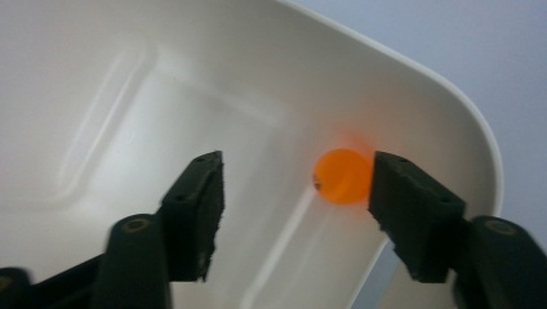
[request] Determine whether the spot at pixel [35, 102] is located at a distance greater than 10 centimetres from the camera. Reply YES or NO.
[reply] YES
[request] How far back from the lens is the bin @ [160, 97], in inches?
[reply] Approximately 9.7 inches.
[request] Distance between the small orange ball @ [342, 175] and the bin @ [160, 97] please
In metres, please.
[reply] 0.170 metres or so.
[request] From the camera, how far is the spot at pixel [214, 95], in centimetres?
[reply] 24.1 centimetres.
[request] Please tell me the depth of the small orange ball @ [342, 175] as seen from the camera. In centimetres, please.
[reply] 20.3 centimetres from the camera.
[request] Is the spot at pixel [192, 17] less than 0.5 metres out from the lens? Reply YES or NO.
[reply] YES
